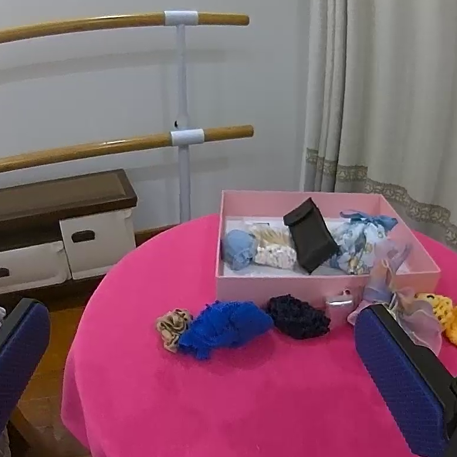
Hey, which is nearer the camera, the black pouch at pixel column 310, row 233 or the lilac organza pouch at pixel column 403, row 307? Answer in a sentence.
Of the two, the black pouch at pixel column 310, row 233 and the lilac organza pouch at pixel column 403, row 307, the one nearest the camera is the lilac organza pouch.
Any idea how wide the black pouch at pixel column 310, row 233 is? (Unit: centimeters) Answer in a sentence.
The black pouch at pixel column 310, row 233 has a width of 5.7cm.
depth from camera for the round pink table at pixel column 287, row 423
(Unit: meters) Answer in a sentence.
The round pink table at pixel column 287, row 423 has a depth from the camera of 0.292m.
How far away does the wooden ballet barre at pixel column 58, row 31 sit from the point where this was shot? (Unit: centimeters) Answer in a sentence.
The wooden ballet barre at pixel column 58, row 31 is at a depth of 115.5cm.
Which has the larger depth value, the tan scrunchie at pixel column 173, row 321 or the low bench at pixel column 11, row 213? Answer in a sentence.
Seen from the camera, of the tan scrunchie at pixel column 173, row 321 and the low bench at pixel column 11, row 213 the further one is the low bench.
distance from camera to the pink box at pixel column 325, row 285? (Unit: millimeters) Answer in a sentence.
Measured from the camera, the pink box at pixel column 325, row 285 is 419mm away.
